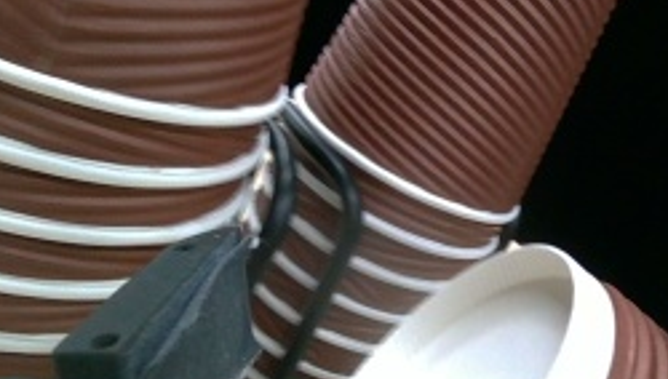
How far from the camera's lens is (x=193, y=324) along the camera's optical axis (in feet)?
0.252

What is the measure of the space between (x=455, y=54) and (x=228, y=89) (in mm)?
72

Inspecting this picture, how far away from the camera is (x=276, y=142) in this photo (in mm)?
163

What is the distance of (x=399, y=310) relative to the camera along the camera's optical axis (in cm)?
18.8

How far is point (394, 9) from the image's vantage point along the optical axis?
17.1cm

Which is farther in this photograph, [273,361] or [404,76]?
[273,361]

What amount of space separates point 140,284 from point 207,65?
1.97 inches

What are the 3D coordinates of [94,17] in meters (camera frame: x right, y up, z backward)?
(-0.038, 0.028, -0.102)

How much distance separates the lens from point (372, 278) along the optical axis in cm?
18.1

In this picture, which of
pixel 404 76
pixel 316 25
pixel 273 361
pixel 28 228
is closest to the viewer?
pixel 28 228

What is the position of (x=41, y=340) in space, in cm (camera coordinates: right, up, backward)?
(-6.0, -3.1, -12.7)

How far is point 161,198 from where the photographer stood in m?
0.125

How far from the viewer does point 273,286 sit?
0.192m

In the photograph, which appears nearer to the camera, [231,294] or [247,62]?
[231,294]

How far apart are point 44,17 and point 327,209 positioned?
0.096 metres

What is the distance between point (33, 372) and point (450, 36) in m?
0.129

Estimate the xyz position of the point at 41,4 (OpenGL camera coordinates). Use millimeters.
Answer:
(-45, 29, -100)

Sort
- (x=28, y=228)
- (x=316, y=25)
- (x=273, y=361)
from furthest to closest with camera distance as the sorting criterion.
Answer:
(x=316, y=25) → (x=273, y=361) → (x=28, y=228)

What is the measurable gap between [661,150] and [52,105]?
1198 millimetres

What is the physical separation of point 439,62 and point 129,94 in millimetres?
88

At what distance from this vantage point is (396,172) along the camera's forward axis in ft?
0.557

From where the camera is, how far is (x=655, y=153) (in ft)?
3.561

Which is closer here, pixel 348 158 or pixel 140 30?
pixel 140 30
